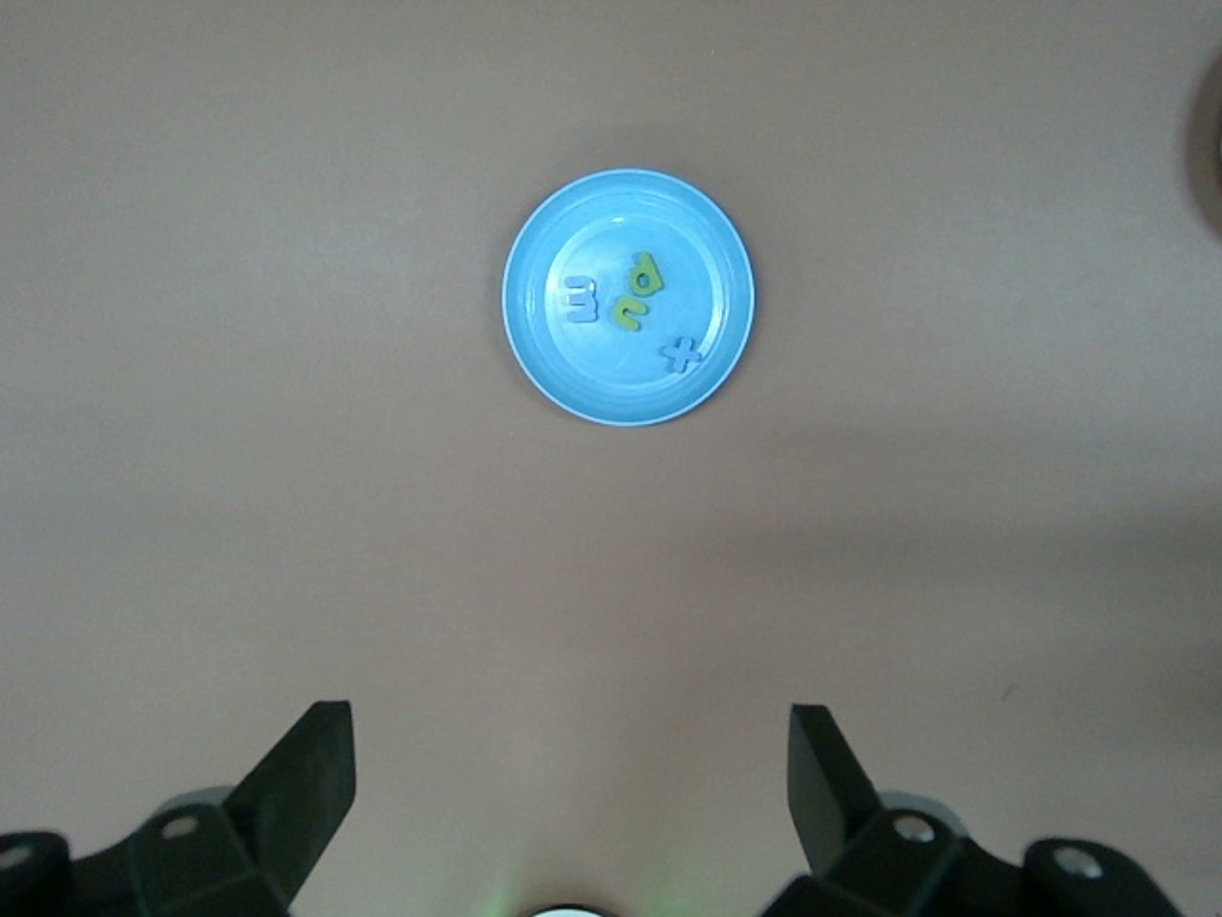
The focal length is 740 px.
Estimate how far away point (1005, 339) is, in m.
0.604
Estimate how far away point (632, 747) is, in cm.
68.1
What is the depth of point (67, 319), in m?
0.626
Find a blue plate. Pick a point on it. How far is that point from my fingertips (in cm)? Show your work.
Where the fingertips would meet: pixel (570, 746), depth ≈ 16.4 cm
Blue plate: pixel (631, 287), depth ≈ 60.0 cm
Ahead = object depth − fingertip depth = 60.0 − 16.4 = 43.6 cm
Right of the fingertips ≈ 2.2 cm
Down from the fingertips ≈ -20.7 cm
Total distance = √(ahead² + right² + down²) = √(43.6² + 2.2² + (-20.7)²) = 48.3 cm
